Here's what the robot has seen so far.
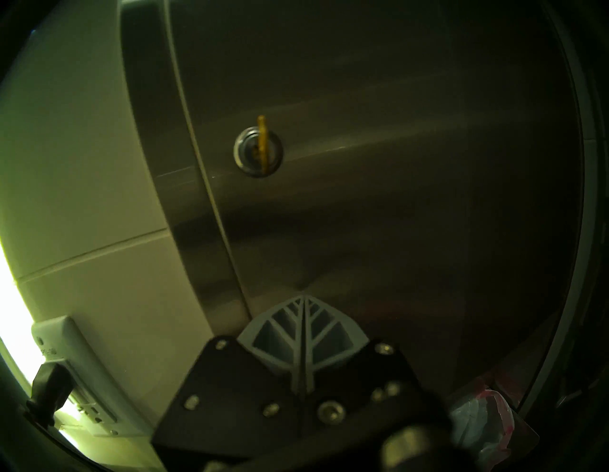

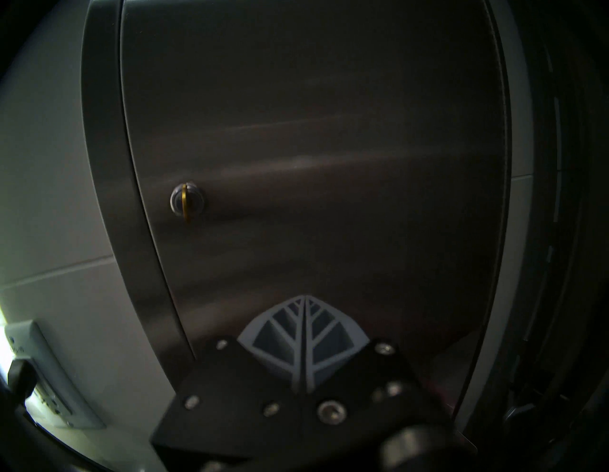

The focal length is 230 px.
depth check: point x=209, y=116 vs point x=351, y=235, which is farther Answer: Point x=351, y=235.
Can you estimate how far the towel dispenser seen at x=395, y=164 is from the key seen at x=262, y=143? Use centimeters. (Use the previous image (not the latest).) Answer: Around 8.0 centimetres.
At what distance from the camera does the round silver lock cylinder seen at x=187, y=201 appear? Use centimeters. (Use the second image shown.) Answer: Around 13.6 centimetres.
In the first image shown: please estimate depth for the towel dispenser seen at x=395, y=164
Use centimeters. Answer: Around 13.7 centimetres.
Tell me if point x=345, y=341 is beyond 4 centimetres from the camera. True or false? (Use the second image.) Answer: True.
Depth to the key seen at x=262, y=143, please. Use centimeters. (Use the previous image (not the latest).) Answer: Around 11.7 centimetres.
